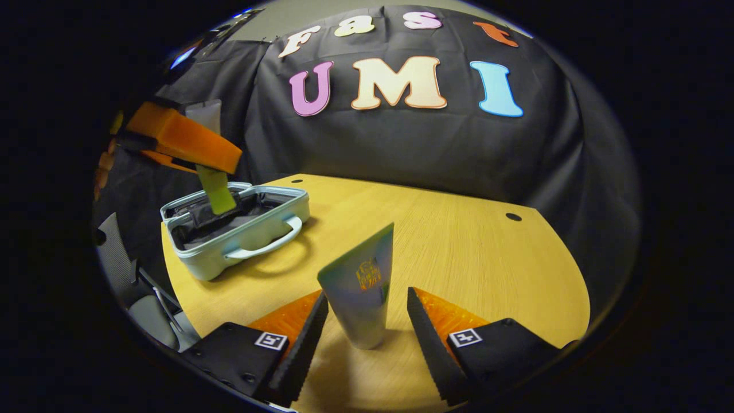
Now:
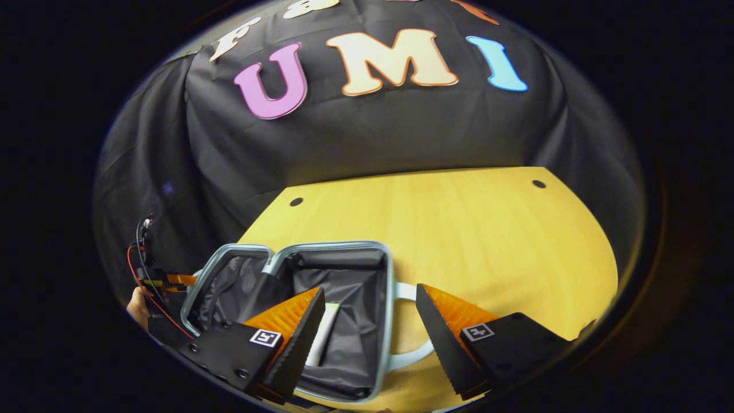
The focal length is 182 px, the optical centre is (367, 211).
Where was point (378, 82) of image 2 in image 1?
[377, 101]
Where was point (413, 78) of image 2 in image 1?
[406, 100]
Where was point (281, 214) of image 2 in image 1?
[281, 185]
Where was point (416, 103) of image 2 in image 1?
[405, 121]
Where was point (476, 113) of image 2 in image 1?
[458, 136]
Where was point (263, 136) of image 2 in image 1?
[295, 127]
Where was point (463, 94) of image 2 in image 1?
[449, 117]
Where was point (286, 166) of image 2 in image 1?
[303, 155]
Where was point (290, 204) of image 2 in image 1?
[291, 181]
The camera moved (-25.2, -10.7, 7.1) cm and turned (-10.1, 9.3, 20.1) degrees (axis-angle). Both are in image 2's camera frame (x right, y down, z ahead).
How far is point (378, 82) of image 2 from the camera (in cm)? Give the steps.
Match in image 1: (377, 101)
Lens distortion: too large to triangulate
Depth: about 41.0 cm
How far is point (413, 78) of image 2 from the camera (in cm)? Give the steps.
Match in image 1: (406, 100)
Lens distortion: too large to triangulate
Depth: about 39.0 cm
